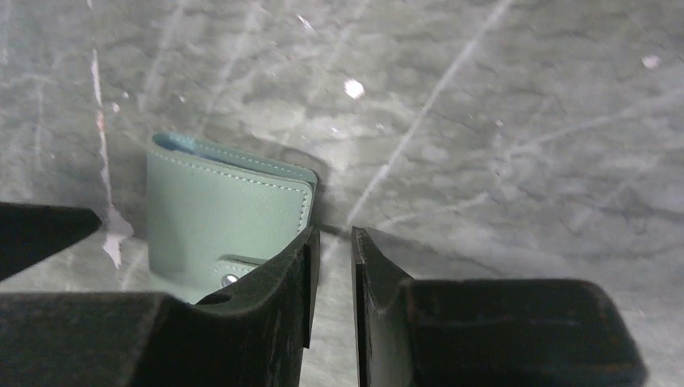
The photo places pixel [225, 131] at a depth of 6.0 inches.
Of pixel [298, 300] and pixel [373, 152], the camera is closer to pixel [298, 300].
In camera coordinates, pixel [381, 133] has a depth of 5.4 inches.
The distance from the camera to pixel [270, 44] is 5.3 inches.
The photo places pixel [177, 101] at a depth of 6.0 inches.
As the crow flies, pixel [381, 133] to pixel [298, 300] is 2.9 inches.
